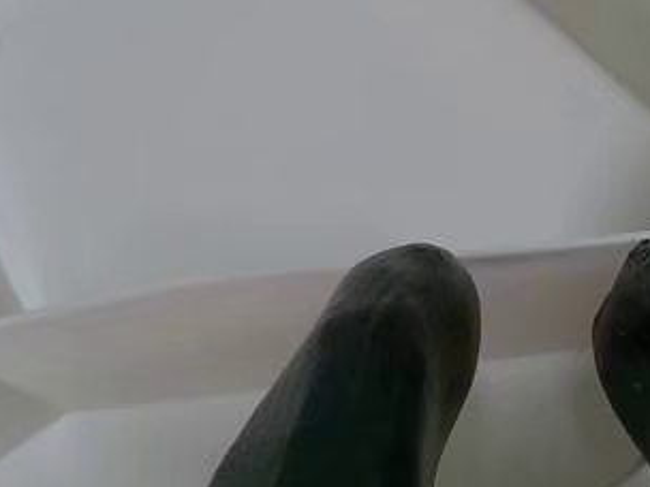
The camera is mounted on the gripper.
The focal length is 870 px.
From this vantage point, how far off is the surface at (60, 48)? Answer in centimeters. Approx. 19.7 cm.
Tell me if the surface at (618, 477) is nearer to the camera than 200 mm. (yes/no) Yes.
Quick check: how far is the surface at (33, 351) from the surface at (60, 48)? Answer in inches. Approx. 3.3 in.
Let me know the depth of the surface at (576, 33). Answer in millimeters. Approx. 153 mm.
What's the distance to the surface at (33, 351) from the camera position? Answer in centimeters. Approx. 14.0 cm.
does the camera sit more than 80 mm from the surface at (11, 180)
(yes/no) Yes.
